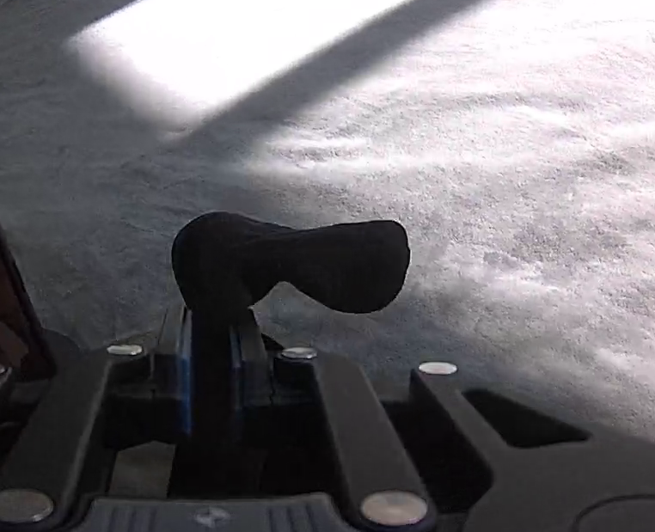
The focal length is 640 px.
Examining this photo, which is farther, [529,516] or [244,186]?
[244,186]

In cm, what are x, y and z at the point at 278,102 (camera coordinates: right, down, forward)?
(-3.2, -10.9, 41.9)

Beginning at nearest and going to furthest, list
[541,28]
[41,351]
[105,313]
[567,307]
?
1. [41,351]
2. [567,307]
3. [105,313]
4. [541,28]

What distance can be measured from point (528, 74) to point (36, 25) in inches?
19.97

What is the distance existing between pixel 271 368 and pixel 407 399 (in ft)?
0.079

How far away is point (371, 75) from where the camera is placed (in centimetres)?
42.4

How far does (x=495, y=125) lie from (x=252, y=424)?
1.011 feet

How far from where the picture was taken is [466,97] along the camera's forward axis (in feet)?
1.273

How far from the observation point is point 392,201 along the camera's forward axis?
0.333 meters

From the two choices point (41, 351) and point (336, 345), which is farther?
point (336, 345)

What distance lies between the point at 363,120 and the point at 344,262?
0.250 m

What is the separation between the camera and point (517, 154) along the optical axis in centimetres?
34.2

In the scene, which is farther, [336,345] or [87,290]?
[87,290]

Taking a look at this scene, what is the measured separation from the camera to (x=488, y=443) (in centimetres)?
7.4

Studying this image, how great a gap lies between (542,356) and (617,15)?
0.315m

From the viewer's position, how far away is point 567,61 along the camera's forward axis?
1.310 ft

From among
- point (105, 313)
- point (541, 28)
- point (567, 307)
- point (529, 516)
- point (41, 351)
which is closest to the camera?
point (529, 516)

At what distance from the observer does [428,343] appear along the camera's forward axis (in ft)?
0.873

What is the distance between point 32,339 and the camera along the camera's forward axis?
22.9 centimetres

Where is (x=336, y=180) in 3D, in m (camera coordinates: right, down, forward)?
(0.005, -0.046, 0.350)

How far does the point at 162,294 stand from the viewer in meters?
0.313

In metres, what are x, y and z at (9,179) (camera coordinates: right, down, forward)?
(-0.223, -0.058, 0.409)
